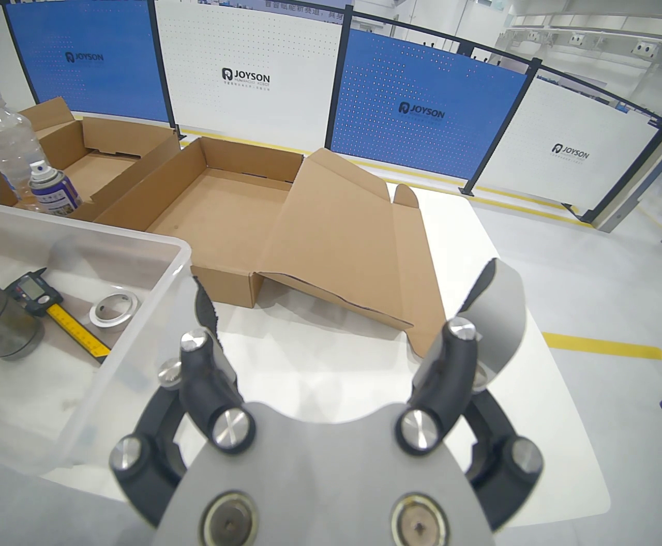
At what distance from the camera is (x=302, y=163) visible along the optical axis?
45.8cm

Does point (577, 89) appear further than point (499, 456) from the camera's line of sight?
Yes

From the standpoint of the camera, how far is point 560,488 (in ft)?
0.730

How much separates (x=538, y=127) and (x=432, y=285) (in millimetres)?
2583

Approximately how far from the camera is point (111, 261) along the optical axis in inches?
10.68

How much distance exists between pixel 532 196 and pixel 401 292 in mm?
3055

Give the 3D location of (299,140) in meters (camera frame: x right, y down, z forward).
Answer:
(-0.303, -1.171, 2.362)

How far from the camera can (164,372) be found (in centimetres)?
7.7

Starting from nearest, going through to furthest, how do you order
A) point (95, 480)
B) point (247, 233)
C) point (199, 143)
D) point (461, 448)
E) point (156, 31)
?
point (95, 480), point (461, 448), point (247, 233), point (199, 143), point (156, 31)

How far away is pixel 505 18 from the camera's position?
2.012 m

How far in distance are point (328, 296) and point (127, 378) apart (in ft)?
0.612

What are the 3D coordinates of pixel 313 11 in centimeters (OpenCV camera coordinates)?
(-13.1, -189.0, 175.8)

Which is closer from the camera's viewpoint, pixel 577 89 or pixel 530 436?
pixel 530 436

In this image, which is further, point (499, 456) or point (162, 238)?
point (162, 238)

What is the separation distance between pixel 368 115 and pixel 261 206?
210.4 cm

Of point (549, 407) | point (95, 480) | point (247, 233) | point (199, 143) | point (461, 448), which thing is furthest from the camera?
point (199, 143)

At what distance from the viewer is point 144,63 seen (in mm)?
1964

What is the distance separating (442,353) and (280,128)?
2.612m

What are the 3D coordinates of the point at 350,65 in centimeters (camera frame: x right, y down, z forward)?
(15.3, -154.6, 189.5)

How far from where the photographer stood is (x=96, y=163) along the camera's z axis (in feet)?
1.548

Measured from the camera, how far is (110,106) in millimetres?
2252

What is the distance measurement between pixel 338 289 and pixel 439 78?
2.328 metres

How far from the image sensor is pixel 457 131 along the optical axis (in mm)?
2140
